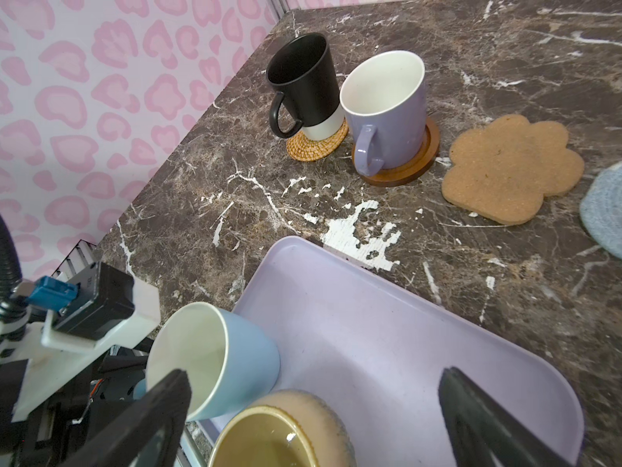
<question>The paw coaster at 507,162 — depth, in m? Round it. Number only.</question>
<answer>0.27</answer>
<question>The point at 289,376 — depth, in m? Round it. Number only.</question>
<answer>0.27</answer>
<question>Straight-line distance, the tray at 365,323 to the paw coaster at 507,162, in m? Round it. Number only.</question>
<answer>0.22</answer>
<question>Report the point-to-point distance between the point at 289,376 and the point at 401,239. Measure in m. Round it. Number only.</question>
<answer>0.18</answer>
